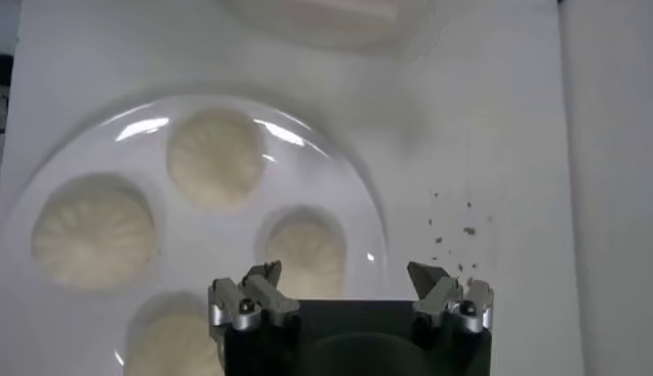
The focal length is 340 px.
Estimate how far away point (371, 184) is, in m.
0.347
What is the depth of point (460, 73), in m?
0.386
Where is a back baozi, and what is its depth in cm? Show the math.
Location: (305, 250)
Edges: (265, 259), (345, 259)
Size in the image = 345 - 265 = 80 px
True size ≈ 7.6 cm
Depth = focal length · true size / size in the image = 340 · 7.6 / 80 = 32.3 cm
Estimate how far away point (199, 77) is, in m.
0.318
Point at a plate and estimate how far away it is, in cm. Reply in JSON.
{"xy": [357, 193], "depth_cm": 32.5}
